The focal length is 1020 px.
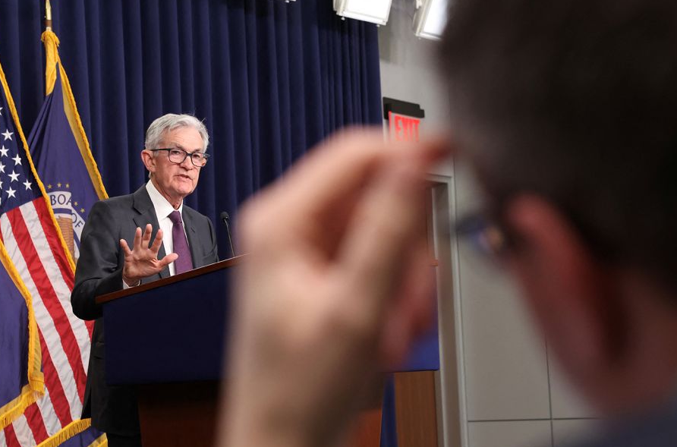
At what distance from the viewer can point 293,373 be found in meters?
0.46

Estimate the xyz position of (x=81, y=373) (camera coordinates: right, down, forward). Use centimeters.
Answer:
(-123, 71, 489)

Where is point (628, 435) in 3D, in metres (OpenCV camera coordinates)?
(0.10, 0.07, 0.33)

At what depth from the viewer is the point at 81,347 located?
4.93 metres

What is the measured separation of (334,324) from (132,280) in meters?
2.80

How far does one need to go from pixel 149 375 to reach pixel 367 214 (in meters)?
2.26

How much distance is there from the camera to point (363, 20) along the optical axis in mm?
6929

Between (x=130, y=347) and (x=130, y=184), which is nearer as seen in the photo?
(x=130, y=347)

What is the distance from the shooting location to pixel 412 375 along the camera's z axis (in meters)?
7.31

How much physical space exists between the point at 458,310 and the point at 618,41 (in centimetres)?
750

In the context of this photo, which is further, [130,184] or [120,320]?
[130,184]

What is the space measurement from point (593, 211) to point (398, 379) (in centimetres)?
676

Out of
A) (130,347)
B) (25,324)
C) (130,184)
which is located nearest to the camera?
(130,347)

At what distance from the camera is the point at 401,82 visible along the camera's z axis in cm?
750

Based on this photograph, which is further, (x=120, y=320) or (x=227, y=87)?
(x=227, y=87)

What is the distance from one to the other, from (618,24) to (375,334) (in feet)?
0.56

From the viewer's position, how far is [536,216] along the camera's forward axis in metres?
0.43

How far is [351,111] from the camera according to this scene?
695cm

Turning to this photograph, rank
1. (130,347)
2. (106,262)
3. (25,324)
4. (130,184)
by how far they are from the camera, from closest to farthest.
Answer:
(130,347) < (106,262) < (25,324) < (130,184)

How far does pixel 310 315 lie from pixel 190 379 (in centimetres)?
214

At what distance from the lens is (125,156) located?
5607 mm

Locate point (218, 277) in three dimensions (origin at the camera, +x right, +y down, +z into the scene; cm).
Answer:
(-29, 13, 251)

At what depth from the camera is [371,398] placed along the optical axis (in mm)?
517
